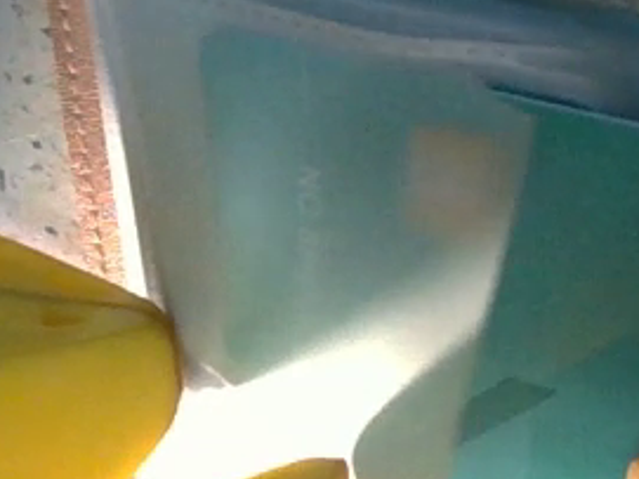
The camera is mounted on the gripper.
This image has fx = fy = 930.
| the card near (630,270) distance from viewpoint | 8.0 cm |
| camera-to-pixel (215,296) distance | 11.9 cm |
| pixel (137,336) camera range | 11.5 cm |
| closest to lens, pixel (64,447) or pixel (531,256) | Pixel (531,256) |
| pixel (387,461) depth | 11.2 cm |
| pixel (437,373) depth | 10.0 cm |
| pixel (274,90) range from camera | 9.8 cm |
